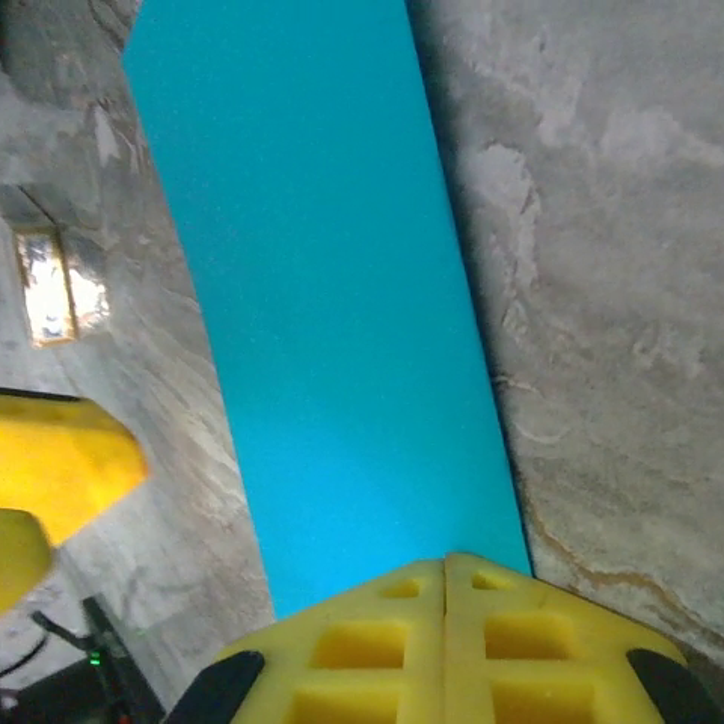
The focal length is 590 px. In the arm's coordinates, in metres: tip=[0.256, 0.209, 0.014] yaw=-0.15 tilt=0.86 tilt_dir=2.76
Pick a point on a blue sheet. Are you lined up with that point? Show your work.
Blue sheet: at (315, 302)
Where the gripper would land, going straight down: (458, 578)
Gap right in the image ≈ -0.035 m
Gap up in the image ≈ 0.041 m
Image right, in the arm's axes = (cos(yaw), sin(yaw)) = (cos(-0.15), sin(-0.15)) = (0.989, -0.149)
Image up, in the arm's axes = (-sin(yaw), cos(yaw)) = (0.149, 0.989)
Move = gap right × image right + gap up × image up = -0.035 × (0.989, -0.149) + 0.041 × (0.149, 0.989) = (-0.029, 0.046) m
Goal = tip + move = (0.256, 0.209) + (-0.029, 0.046) = (0.227, 0.255) m
Distance to move = √((-0.029)² + 0.046²) = 0.054 m
Lined up (within 0.02 m)? 0.054 ≥ 0.02, so no
